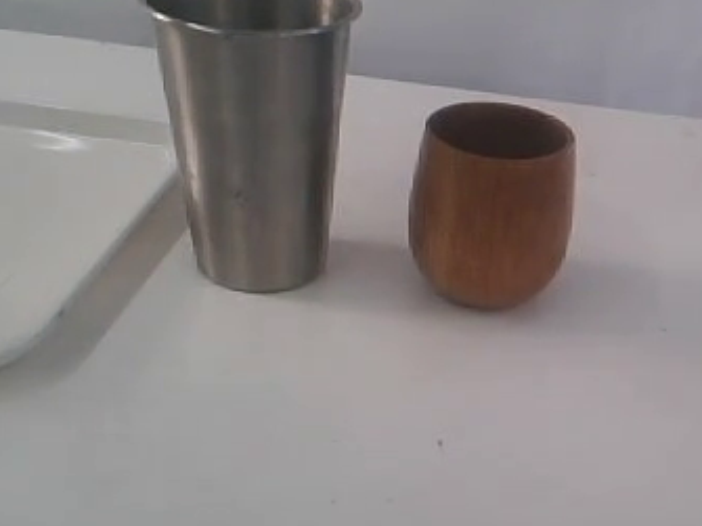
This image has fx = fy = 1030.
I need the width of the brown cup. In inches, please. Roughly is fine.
3 inches wide.
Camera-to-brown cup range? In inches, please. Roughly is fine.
It's about 17 inches away.
